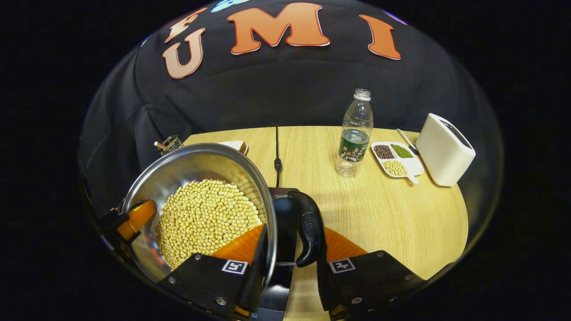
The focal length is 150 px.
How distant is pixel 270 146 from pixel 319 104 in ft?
0.97

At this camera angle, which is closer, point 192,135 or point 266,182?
point 266,182

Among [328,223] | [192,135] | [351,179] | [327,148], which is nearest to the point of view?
[328,223]

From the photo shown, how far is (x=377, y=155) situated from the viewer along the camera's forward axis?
1.234 feet

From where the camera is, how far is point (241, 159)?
6.54 inches

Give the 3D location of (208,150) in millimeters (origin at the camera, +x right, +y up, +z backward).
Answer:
(-116, 23, -191)

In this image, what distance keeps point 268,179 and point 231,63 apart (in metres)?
0.52

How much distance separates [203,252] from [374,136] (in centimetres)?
62.8

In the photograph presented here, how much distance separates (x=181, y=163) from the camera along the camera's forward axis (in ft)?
0.65

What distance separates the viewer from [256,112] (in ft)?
1.89

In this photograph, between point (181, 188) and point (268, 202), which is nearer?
point (268, 202)

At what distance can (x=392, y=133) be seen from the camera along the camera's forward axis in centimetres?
48.6

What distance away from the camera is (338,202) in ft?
0.95

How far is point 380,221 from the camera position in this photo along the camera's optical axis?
23.4 cm

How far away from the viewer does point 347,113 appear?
0.25 m

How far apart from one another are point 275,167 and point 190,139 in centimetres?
53.7

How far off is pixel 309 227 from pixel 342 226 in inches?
7.14

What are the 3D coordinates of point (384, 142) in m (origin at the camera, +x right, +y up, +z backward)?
(0.346, 0.087, -0.415)

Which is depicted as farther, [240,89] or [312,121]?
[312,121]

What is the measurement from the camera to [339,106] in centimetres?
54.0

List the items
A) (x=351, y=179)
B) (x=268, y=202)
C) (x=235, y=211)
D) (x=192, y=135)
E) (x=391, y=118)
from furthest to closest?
(x=192, y=135) → (x=391, y=118) → (x=351, y=179) → (x=235, y=211) → (x=268, y=202)

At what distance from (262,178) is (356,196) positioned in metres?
0.25

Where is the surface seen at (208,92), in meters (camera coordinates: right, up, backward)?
(-0.339, 0.356, -0.484)
